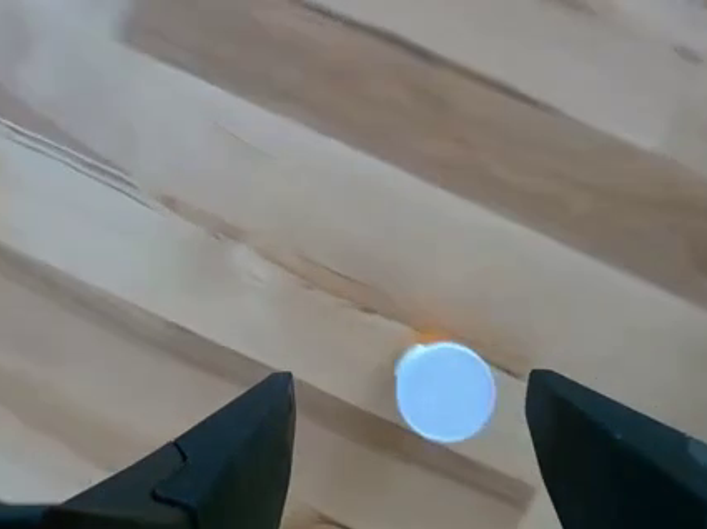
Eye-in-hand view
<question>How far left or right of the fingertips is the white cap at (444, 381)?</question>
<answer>Right by 1.0 centimetres</answer>
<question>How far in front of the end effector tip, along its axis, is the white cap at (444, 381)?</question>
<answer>3.2 centimetres</answer>
